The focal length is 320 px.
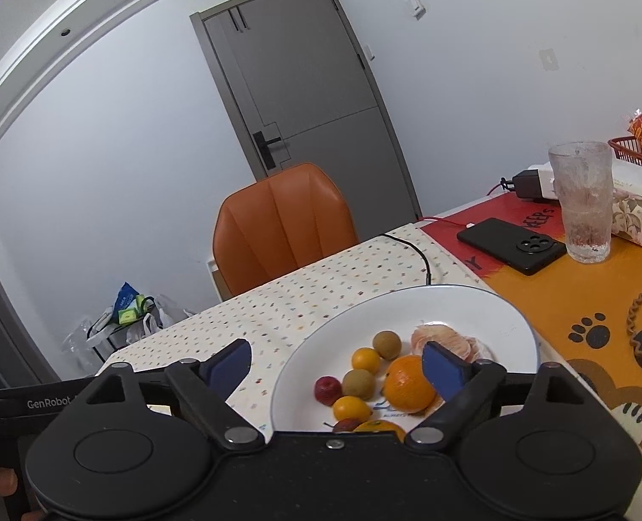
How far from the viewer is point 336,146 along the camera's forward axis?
1794 mm

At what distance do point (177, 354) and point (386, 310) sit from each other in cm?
35.5

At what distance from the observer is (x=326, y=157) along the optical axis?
1.808 m

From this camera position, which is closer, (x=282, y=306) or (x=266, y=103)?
(x=282, y=306)

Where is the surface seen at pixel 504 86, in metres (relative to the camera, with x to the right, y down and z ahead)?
(0.515, -0.504, 0.689)

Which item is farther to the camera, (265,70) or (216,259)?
(265,70)

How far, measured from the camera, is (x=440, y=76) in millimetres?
997

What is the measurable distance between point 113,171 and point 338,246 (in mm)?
1657

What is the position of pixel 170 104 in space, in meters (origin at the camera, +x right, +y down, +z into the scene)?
(-0.921, -0.947, 1.600)

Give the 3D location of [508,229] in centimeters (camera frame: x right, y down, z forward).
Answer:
(25.9, -4.5, 38.2)

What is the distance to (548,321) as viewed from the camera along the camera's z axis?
225mm

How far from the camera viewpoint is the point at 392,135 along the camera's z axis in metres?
1.796

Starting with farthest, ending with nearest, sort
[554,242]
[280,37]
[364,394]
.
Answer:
[280,37]
[554,242]
[364,394]

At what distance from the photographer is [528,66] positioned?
0.553 meters

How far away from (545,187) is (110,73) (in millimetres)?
2313

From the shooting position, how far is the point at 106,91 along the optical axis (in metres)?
1.486

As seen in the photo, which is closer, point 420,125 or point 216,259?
point 216,259

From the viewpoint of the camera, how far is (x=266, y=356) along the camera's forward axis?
35.7 centimetres

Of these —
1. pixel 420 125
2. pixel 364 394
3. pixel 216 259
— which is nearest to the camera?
pixel 364 394

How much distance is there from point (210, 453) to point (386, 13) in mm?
1574

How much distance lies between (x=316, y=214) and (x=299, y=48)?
126.5cm

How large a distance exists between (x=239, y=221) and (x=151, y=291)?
4.352 ft

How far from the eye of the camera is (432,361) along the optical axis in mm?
113
